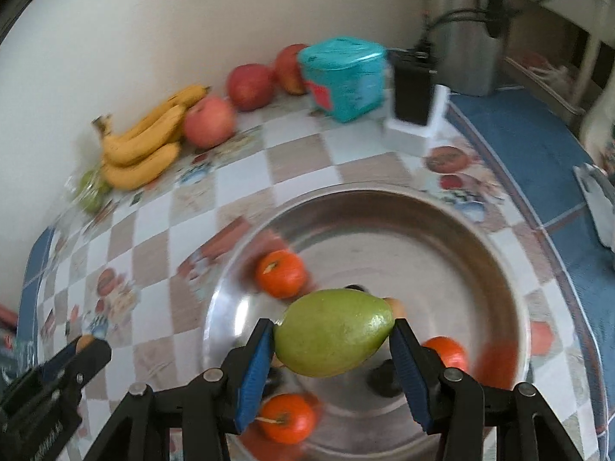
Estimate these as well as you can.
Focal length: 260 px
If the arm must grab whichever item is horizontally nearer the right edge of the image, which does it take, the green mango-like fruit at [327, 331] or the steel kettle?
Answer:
the steel kettle
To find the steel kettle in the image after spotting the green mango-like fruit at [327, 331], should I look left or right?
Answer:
right
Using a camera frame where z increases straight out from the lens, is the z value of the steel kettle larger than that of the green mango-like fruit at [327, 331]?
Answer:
yes
